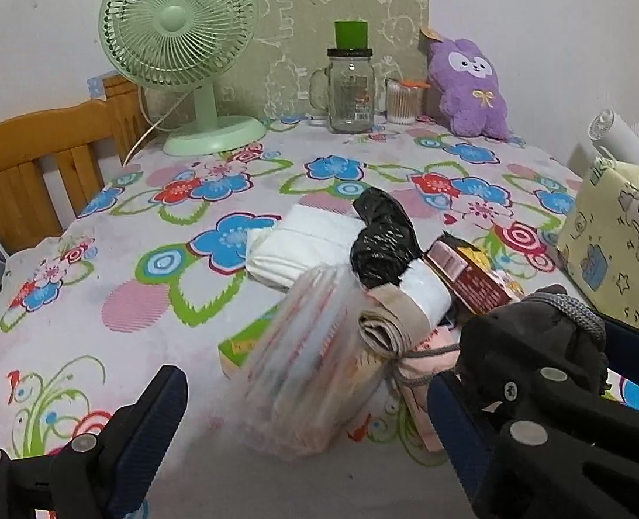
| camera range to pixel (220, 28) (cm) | 38 |
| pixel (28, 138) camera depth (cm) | 55 |
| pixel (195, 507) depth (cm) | 13 |
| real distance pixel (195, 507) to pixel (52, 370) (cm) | 14 |
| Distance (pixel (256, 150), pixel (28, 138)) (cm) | 54 |
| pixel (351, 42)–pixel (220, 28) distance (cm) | 20 |
